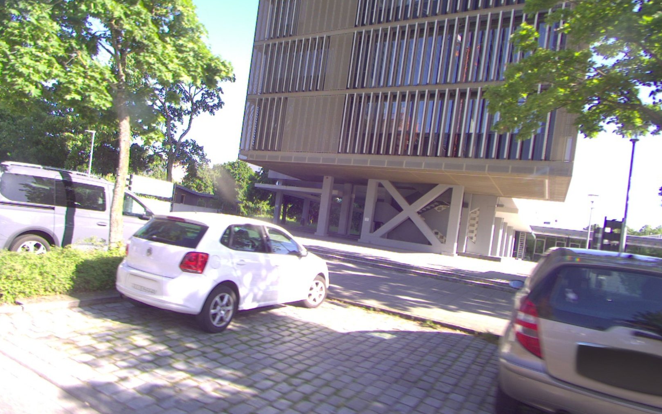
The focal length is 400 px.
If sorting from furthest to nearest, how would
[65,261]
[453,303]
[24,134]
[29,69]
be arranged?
1. [24,134]
2. [453,303]
3. [65,261]
4. [29,69]

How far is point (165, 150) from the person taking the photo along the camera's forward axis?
28052 millimetres

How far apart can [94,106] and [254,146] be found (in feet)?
74.2

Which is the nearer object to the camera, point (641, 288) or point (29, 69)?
point (641, 288)

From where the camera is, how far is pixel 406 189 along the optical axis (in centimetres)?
3171

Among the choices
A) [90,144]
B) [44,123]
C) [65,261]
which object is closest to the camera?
[65,261]

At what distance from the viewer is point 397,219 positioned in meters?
27.8

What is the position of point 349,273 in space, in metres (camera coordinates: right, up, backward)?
(0.53, -1.89, -11.81)

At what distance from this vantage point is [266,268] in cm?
581

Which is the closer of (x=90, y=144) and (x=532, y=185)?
(x=532, y=185)

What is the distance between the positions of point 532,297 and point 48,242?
786 cm

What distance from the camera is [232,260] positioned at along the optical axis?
16.9ft

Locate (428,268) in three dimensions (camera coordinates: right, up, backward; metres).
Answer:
(3.38, -2.08, -14.18)

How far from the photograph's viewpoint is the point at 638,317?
3075 mm

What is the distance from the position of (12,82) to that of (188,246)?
9.90 ft

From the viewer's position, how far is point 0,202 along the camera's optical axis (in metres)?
6.29

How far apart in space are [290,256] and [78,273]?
10.6 ft

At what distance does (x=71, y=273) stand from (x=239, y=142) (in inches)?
916

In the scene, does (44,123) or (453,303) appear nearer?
(453,303)

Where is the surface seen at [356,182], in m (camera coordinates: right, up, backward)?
(1.90, 1.84, -31.50)

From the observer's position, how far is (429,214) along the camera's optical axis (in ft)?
101

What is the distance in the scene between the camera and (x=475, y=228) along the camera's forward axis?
112 ft

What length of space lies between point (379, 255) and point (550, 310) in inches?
558
